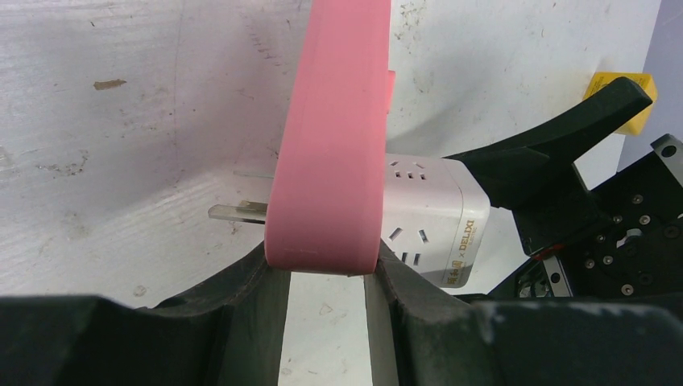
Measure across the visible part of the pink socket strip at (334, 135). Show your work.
True size ~ 3.1 cm
Edge pixels: (284, 131), (385, 139)
Size in the image = sqrt((385 - 284)**2 + (139 - 131)**2) = 101 px
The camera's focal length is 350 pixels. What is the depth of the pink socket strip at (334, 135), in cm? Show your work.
Depth = focal length * true size / size in the image = 350 * 3.1 / 101 = 10.7 cm
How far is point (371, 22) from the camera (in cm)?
12.6
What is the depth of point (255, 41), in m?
0.19
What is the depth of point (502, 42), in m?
0.31
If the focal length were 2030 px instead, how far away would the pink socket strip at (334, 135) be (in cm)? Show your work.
Depth = focal length * true size / size in the image = 2030 * 3.1 / 101 = 62.3 cm
